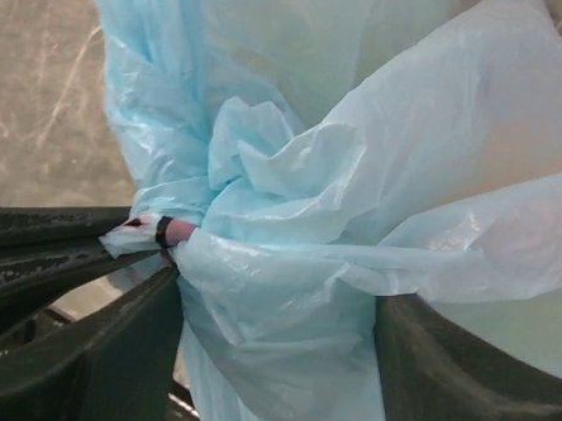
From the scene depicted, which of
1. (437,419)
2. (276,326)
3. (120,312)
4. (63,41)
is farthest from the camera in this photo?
(63,41)

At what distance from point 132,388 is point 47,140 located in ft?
1.31

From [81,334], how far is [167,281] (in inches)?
1.48

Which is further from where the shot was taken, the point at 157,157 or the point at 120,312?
the point at 157,157

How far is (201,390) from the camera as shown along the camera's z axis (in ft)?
0.53

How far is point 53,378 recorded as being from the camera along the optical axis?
0.246 ft

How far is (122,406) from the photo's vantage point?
0.10 m

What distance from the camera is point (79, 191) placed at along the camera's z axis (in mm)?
437

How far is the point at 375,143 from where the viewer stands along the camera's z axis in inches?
5.14

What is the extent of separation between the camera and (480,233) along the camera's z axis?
0.419ft

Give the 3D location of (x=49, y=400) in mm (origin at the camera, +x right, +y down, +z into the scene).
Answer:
(-30, 24, 71)

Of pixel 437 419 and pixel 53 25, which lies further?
pixel 53 25

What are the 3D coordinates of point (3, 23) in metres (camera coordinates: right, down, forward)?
(-0.246, -0.166, 0.490)

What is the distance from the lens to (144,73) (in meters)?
0.14

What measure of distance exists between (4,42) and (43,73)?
0.06m

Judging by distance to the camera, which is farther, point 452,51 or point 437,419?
point 452,51

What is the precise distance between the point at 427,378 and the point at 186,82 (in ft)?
0.31

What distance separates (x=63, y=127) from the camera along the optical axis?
44.6 centimetres

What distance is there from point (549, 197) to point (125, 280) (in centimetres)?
11.4

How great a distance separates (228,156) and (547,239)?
0.08 metres

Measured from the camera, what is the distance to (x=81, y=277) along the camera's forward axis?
14.4 centimetres

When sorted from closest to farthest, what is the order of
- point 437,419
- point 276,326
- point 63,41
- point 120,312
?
point 437,419, point 120,312, point 276,326, point 63,41

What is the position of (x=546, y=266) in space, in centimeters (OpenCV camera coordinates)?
(6.7, 1.4, 13.5)
